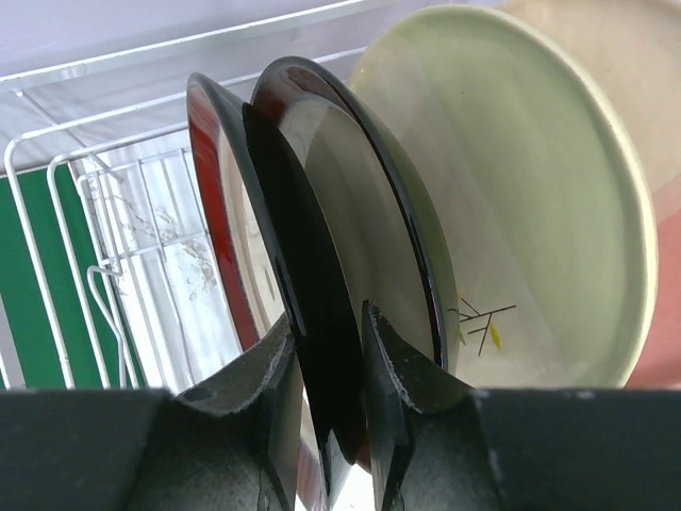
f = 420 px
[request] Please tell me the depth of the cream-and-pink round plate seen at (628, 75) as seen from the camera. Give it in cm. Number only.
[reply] 16.8
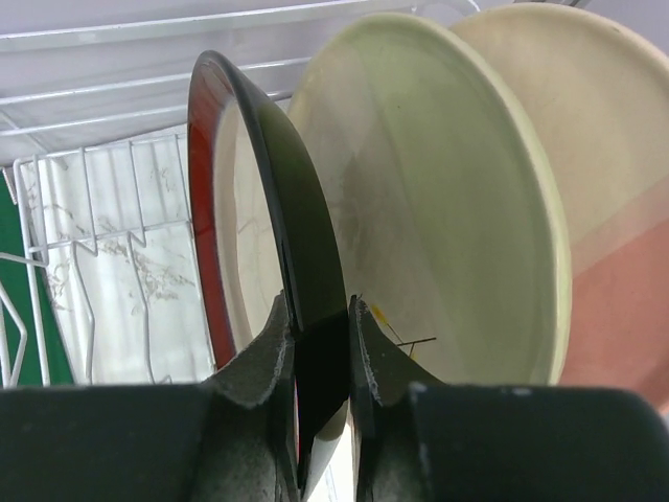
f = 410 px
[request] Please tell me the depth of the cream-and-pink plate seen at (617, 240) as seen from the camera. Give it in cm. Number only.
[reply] 15.2
